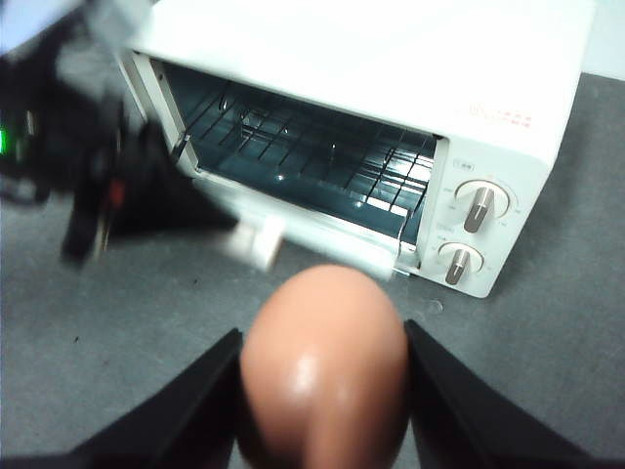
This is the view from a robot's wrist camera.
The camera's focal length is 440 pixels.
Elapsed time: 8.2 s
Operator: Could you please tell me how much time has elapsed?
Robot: The elapsed time is 8.2 s.
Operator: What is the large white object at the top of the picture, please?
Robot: A toaster oven
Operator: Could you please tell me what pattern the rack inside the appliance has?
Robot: It has a pattern of thin, evenly spaced parallel wires.
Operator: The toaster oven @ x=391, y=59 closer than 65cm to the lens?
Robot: Yep.
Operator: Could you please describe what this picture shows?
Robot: A white toaster oven with its door open sits on a dark gray surface, with a blurry dark gripper at the left and a blurry rounded orange-brown object close to the camera at the bottom.
